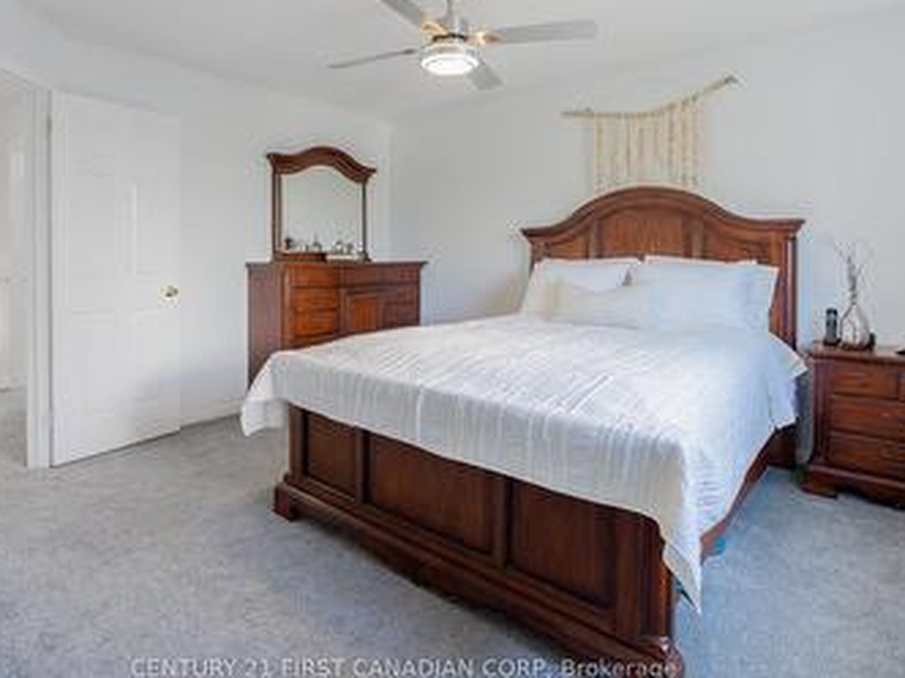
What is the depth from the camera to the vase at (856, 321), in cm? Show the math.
Edge pixels: (856, 300), (856, 349)
True size parallel to the image plane ≈ 25.6 cm
Apparent size = 349 - 300 = 49 px
Focal length ≈ 580 px
Depth = focal length * true size / apparent size = 580 * 25.6 / 49 = 303.0 cm
